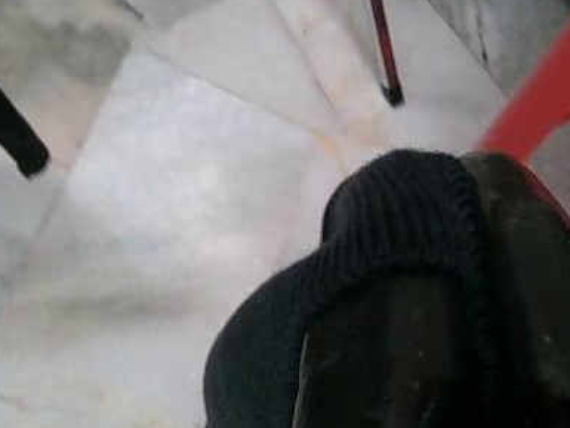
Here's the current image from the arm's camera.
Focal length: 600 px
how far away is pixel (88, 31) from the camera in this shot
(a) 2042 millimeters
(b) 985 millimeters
b

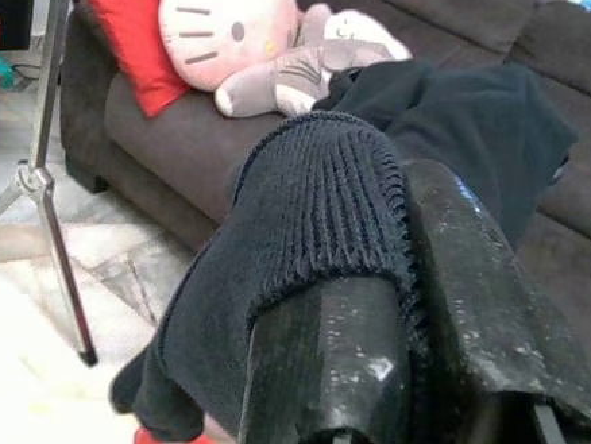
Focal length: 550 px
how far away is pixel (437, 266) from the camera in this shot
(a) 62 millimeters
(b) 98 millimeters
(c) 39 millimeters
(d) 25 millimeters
a

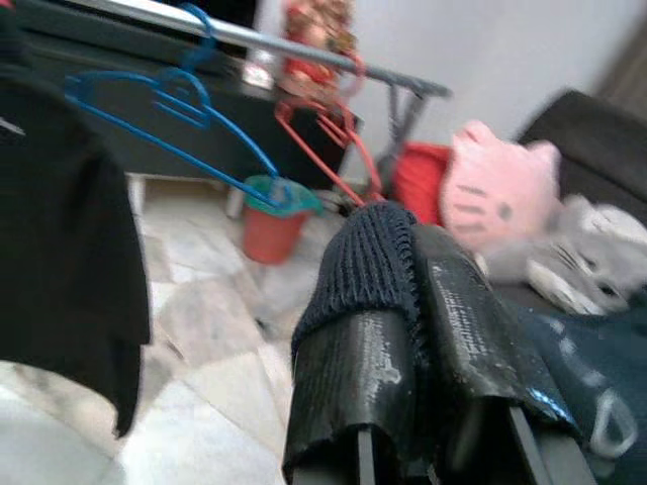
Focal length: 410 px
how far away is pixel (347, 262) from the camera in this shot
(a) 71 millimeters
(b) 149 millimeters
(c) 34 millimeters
a

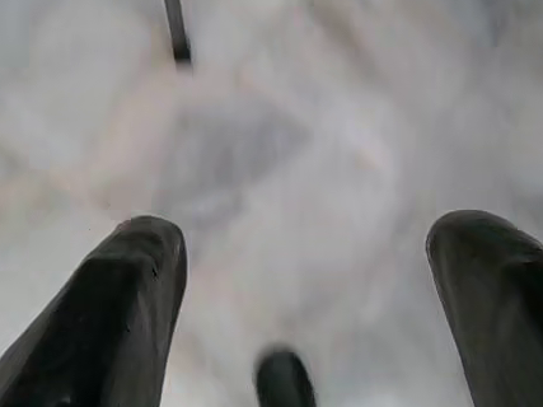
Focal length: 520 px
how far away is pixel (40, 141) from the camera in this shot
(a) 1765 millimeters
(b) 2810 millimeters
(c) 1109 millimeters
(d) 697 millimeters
d

